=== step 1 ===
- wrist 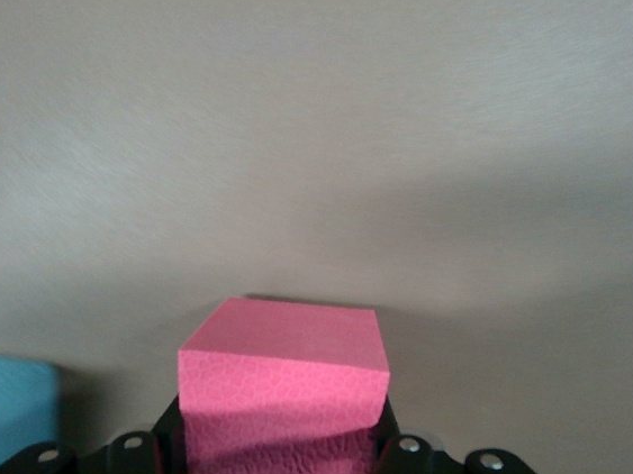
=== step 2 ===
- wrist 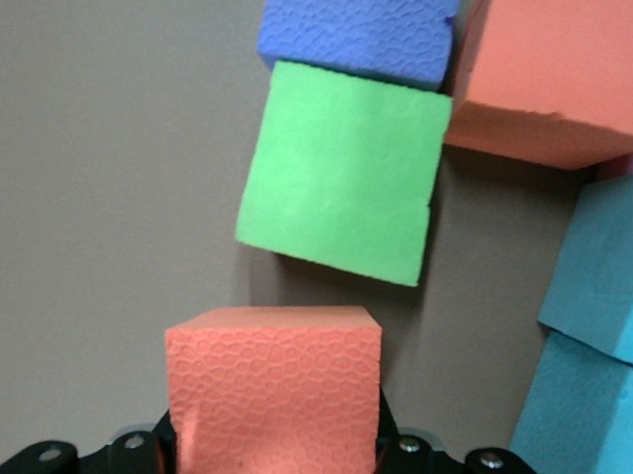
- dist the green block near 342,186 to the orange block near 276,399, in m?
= 0.065
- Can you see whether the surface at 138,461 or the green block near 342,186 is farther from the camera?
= green block near 342,186
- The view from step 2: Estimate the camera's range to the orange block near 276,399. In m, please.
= 0.119
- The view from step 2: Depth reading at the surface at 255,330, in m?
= 0.120
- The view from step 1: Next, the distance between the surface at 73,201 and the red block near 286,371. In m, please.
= 0.129
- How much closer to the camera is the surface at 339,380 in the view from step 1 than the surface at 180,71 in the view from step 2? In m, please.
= 0.082
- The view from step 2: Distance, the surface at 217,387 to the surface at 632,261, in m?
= 0.132
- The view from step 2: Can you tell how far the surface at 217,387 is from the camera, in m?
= 0.119
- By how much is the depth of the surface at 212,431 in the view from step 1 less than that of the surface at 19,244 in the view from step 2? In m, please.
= 0.088
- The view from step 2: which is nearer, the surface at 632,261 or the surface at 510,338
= surface at 632,261
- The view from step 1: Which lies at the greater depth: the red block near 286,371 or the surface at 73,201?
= surface at 73,201
